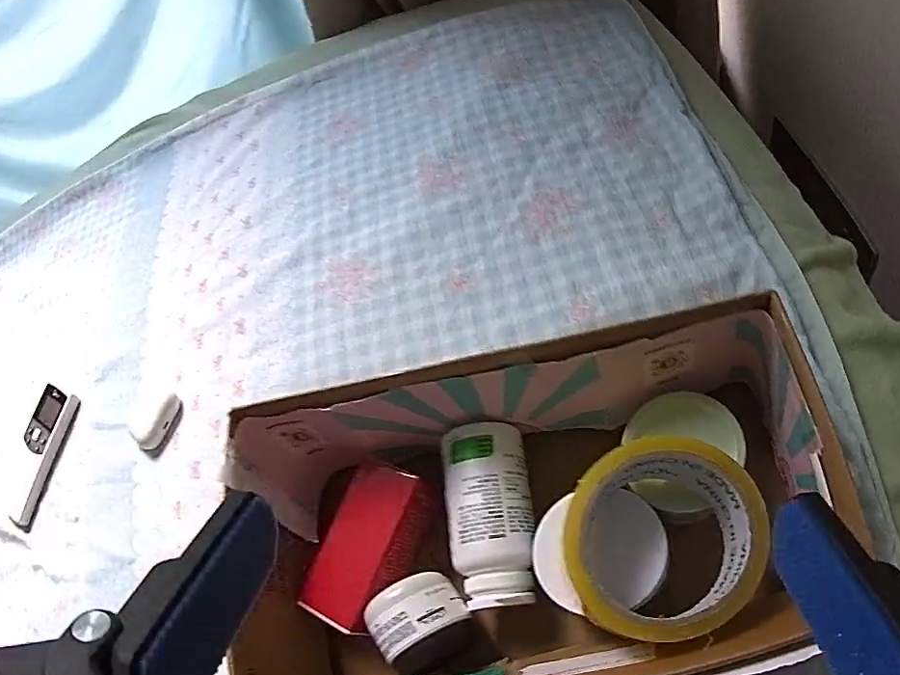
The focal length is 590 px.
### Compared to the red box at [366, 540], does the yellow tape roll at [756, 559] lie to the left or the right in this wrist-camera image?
Right

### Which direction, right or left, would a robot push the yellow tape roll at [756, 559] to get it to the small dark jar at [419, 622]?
Left

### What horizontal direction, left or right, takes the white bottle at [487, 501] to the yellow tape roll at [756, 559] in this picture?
Right

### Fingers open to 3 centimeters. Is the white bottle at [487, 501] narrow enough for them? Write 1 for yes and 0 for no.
0

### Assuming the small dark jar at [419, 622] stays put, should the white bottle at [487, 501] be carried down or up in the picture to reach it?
Down

